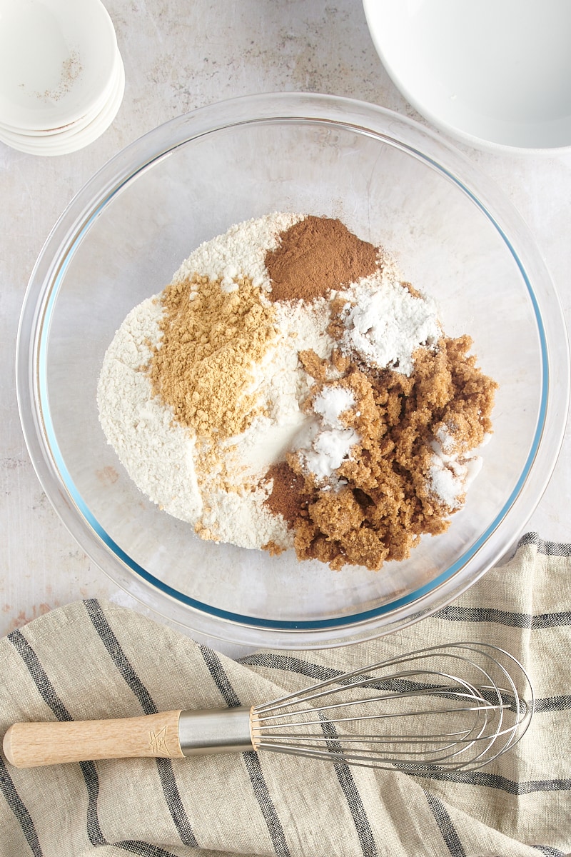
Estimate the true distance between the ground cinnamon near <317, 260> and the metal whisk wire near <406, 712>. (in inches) 8.8 in
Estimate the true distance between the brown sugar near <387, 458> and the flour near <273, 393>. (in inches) 2.3 in
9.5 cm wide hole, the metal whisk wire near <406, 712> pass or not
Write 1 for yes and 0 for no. 1
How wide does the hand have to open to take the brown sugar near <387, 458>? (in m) 0.091 m
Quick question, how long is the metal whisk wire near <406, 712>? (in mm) 138 mm
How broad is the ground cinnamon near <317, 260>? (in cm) 4.9 cm
